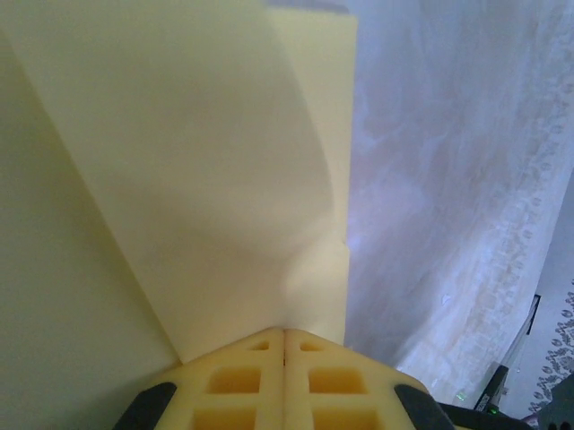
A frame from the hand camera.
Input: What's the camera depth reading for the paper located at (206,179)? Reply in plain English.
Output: It's 6.7cm away.
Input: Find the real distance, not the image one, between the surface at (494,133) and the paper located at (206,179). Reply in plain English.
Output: Approximately 17.8cm.
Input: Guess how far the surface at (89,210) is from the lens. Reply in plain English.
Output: Maybe 5.3cm.
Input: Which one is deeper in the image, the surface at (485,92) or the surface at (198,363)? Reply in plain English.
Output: Probably the surface at (485,92).
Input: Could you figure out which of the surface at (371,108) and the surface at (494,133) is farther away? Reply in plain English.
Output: The surface at (494,133), it's more distant.
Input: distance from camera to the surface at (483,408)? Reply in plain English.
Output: About 40.8cm from the camera.
